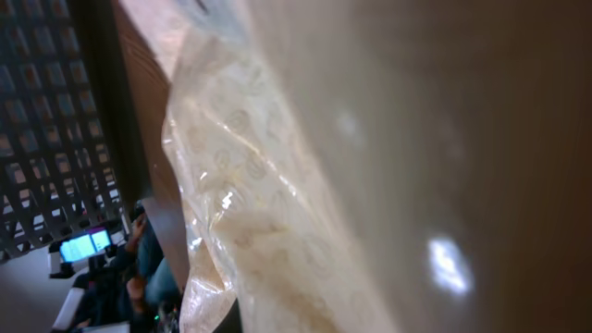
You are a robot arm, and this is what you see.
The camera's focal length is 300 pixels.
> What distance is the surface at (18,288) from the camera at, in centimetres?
It's 262.4cm away.
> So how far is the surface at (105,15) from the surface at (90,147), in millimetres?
About 170mm.
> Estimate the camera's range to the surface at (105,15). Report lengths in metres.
Maybe 0.361m.
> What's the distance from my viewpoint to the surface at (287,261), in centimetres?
Close to 15.0cm.
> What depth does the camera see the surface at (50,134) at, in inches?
The surface at (50,134) sits about 14.5in away.
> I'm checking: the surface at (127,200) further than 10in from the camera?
Yep
